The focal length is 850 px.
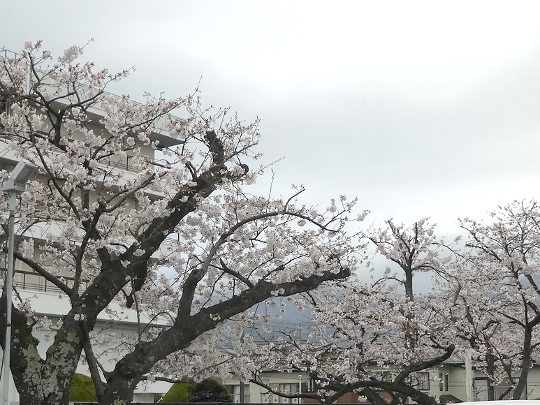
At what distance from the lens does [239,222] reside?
667 inches

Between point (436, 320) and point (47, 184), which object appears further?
point (436, 320)

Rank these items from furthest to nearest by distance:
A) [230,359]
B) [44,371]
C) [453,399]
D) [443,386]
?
[443,386] → [453,399] → [230,359] → [44,371]

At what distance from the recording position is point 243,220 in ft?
54.0

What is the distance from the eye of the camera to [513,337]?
25.2 metres

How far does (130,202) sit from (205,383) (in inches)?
335

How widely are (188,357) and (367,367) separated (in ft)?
26.7

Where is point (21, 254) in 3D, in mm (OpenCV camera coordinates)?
(-4457, 932, 15080)

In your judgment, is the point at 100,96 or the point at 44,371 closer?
the point at 44,371

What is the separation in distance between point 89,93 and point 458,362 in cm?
2529

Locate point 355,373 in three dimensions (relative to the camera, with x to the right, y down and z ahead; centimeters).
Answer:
(221, 442, 2197)

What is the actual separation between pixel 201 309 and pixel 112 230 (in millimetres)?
2258

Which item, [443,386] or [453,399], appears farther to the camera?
[443,386]

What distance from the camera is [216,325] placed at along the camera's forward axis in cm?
1574

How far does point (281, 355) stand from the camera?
2319cm

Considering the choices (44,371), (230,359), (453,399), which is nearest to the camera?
(44,371)

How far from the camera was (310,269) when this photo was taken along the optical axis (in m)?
17.2

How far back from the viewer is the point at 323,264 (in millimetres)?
17088

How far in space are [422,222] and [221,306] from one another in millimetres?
8540

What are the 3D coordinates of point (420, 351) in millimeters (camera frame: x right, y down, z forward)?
(3819, 3799, 21754)

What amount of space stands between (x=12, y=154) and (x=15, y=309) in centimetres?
1610

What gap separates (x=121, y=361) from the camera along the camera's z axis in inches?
573

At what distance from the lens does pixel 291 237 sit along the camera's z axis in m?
18.2
